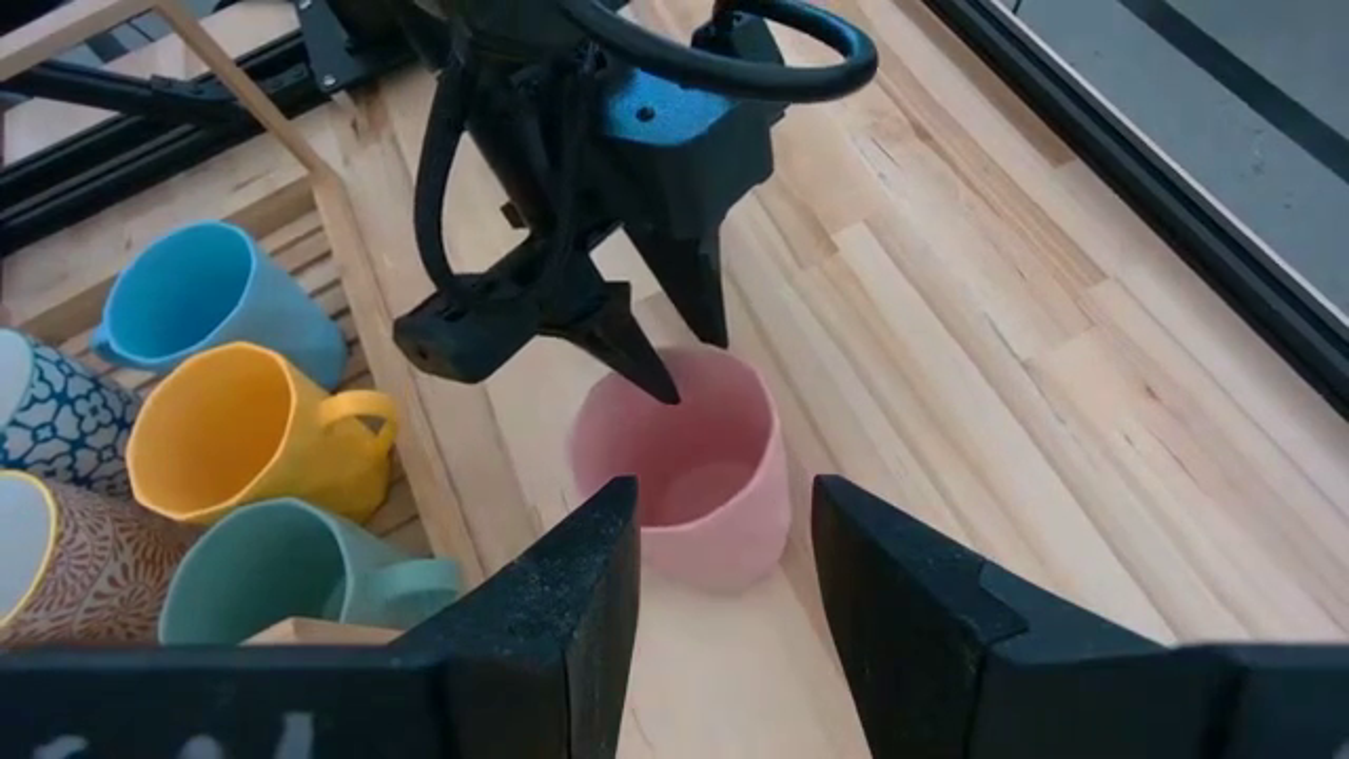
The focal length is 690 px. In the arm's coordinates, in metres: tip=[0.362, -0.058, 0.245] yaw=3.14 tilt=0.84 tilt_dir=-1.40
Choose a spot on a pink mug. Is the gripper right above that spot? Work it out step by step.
Pink mug: pixel (700, 445)
Spot straight below the gripper: (794, 653)
Gap right in the picture ≈ -0.039 m
Gap up in the picture ≈ 0.099 m
Picture right, in the arm's axes = (cos(yaw), sin(yaw)) = (cos(3.14), sin(3.14)) = (-1.000, 0.002)
Picture up, in the arm's axes = (-sin(yaw), cos(yaw)) = (-0.002, -1.000)
Move = gap right × picture right + gap up × picture up = -0.039 × (-1.000, 0.002) + 0.099 × (-0.002, -1.000) = (0.039, -0.099) m
Goal = tip + move = (0.362, -0.058) + (0.039, -0.099) = (0.401, -0.157) m
Length of the move = √(0.039² + (-0.099)²) = 0.106 m
Lined up (within 0.02 m)? 0.106 ≥ 0.02, so no
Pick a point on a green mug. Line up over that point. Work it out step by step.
Green mug: pixel (283, 561)
Spot straight below the gripper: (794, 653)
Gap right in the picture ≈ -0.229 m
Gap up in the picture ≈ 0.036 m
Picture right, in the arm's axes = (cos(yaw), sin(yaw)) = (cos(3.14), sin(3.14)) = (-1.000, 0.002)
Picture up, in the arm's axes = (-sin(yaw), cos(yaw)) = (-0.002, -1.000)
Move = gap right × picture right + gap up × picture up = -0.229 × (-1.000, 0.002) + 0.036 × (-0.002, -1.000) = (0.229, -0.036) m
Goal = tip + move = (0.362, -0.058) + (0.229, -0.036) = (0.591, -0.094) m
Length of the move = √(0.229² + (-0.036)²) = 0.232 m
Lined up before the move (within 0.02 m)? 0.232 ≥ 0.02, so no
